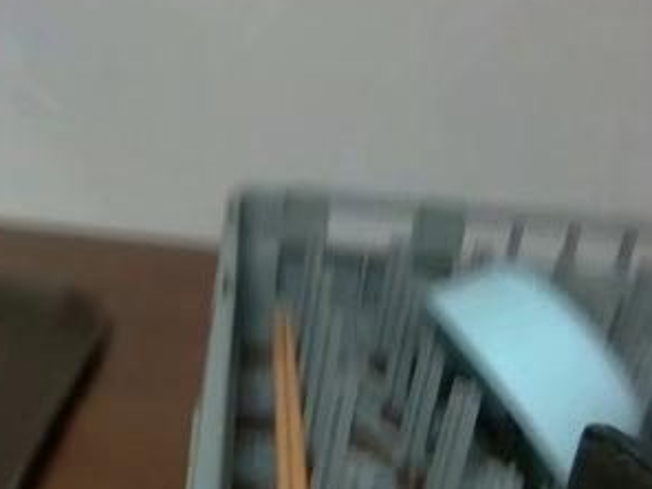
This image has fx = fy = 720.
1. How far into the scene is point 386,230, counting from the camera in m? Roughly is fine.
Approx. 0.52 m
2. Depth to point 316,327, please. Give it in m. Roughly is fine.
Approx. 0.49 m
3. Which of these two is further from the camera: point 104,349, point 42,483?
Point 104,349
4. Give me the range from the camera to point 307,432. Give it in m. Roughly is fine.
Approx. 0.41 m
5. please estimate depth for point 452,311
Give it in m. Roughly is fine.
Approx. 0.35 m
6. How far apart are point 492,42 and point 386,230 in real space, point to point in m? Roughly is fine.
Approx. 0.18 m
